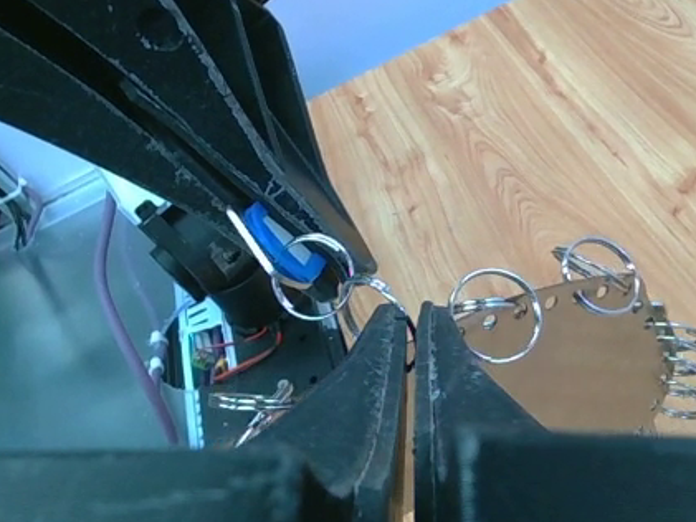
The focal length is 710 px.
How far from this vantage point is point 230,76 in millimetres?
174

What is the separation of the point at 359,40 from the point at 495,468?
0.77 meters

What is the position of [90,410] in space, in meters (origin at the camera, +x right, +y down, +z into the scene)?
(-0.205, 0.120, 0.594)

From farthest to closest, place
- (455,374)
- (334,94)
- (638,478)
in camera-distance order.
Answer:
(334,94), (455,374), (638,478)

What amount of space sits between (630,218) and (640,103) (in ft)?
0.40

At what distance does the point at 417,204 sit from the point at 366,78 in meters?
0.20

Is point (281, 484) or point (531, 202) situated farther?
point (531, 202)

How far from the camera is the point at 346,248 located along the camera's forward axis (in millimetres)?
176

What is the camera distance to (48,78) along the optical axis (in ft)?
0.46

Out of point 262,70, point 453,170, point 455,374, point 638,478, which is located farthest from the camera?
point 453,170

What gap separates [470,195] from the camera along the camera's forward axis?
0.57 metres

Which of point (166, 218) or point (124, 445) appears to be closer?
point (166, 218)

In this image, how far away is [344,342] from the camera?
537 mm

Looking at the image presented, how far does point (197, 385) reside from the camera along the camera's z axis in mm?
562

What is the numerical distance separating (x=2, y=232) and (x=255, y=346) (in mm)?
407

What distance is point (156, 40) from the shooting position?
0.468 feet

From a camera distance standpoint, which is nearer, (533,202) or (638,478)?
(638,478)

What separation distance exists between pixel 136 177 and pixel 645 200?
434 millimetres

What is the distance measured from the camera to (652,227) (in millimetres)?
486

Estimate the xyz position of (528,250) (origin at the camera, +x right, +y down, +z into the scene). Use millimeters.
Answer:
(135, -8, 517)

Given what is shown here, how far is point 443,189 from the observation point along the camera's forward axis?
23.26 inches

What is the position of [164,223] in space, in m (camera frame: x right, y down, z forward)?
(-0.114, -0.024, 0.459)

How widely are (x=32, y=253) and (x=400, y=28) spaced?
45.7 centimetres
